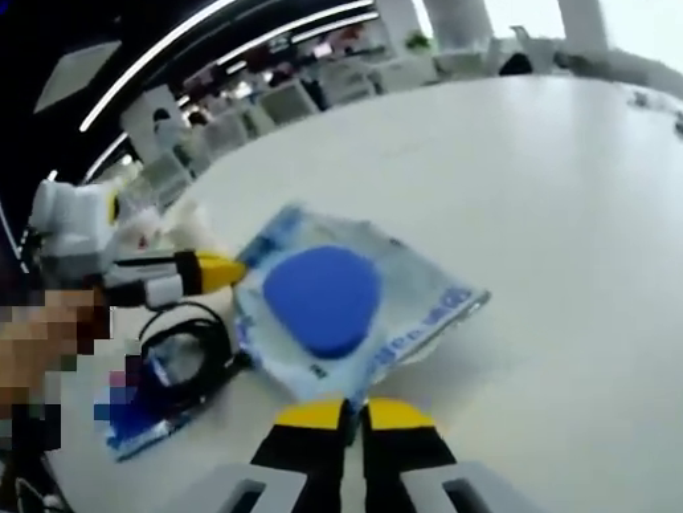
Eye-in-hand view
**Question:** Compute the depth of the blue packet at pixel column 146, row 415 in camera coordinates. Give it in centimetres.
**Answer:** approx. 18.5 centimetres

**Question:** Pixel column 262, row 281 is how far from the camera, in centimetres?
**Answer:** approx. 23.0 centimetres

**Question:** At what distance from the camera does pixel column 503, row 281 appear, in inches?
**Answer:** approx. 7.2 inches

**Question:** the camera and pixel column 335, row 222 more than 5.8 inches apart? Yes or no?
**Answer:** yes

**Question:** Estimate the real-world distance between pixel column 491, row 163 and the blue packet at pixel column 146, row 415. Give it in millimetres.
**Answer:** approx. 478 millimetres

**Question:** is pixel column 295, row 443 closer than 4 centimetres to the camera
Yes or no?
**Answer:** no

